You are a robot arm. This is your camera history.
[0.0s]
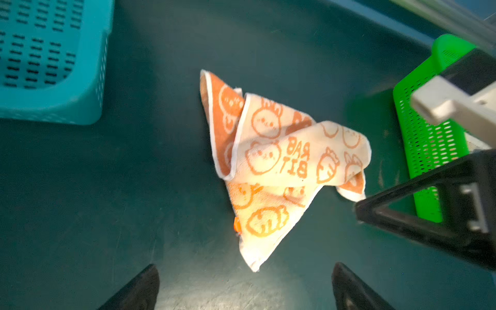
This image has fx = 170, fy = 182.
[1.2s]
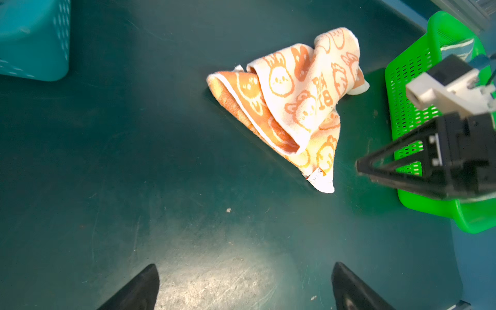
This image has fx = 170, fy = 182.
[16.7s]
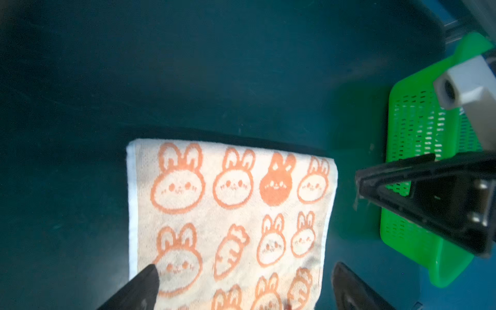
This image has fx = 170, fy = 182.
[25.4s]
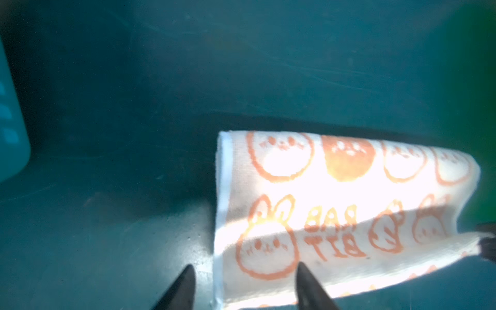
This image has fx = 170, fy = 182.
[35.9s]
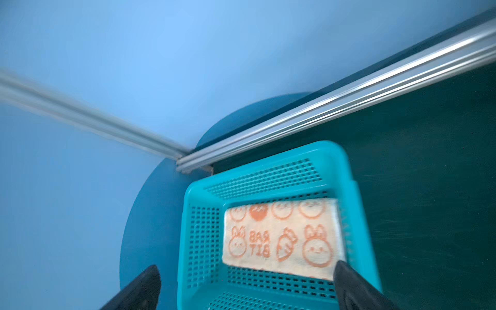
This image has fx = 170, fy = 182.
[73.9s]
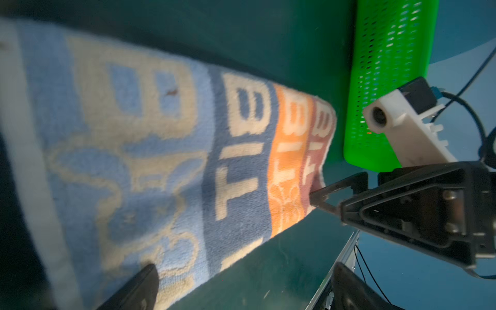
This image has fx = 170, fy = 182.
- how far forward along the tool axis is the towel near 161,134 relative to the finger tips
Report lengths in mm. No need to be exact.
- approximately 22 mm
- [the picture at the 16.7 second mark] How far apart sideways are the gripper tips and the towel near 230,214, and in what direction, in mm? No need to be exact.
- 14 mm to the left
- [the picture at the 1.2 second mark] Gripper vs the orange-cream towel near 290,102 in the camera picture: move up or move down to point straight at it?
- up
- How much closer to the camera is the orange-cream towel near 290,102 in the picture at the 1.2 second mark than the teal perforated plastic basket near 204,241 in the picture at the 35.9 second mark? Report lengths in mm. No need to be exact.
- 174 mm
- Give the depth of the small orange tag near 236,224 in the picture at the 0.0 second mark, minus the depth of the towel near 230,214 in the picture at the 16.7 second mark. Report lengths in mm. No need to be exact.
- 30 mm
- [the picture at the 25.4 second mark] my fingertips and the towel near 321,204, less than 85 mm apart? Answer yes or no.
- yes
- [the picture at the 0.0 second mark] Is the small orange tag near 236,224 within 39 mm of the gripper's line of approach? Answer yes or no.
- no
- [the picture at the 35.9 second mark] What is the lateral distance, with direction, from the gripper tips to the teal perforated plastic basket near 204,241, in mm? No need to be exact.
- 95 mm to the left
